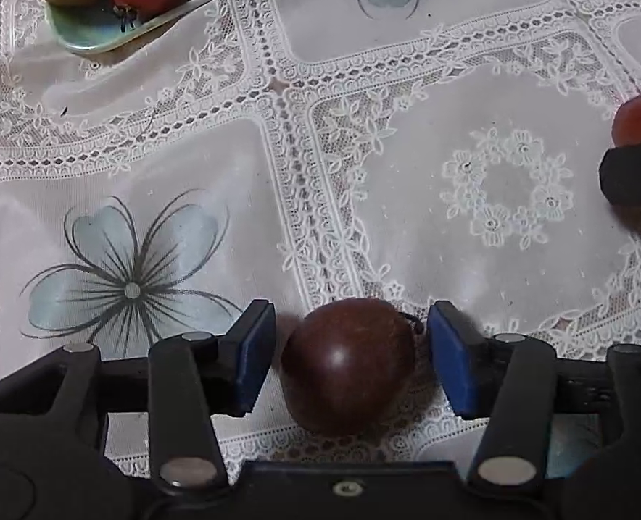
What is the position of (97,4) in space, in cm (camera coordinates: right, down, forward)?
(-10.6, -11.5, 21.7)

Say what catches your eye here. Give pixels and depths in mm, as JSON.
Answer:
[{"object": "table", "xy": [418, 91], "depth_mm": 193}]

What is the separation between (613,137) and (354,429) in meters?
0.126

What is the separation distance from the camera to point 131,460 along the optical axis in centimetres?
15.9

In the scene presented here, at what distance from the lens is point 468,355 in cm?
11.0

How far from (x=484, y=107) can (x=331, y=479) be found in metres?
0.159

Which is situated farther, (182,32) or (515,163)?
(182,32)

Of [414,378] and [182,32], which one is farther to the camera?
[182,32]

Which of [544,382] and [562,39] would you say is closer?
[544,382]

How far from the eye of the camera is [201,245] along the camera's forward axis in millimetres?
184

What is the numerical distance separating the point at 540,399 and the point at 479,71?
0.486 feet

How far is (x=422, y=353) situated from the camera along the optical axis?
16.2 centimetres

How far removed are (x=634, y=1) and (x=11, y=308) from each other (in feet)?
0.940

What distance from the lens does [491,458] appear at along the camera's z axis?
66mm

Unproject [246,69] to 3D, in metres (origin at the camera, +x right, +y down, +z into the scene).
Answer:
(-0.030, -0.075, 0.204)

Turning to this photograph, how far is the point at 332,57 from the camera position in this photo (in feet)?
0.663

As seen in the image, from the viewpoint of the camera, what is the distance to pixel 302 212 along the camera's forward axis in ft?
0.608

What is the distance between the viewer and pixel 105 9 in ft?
0.713
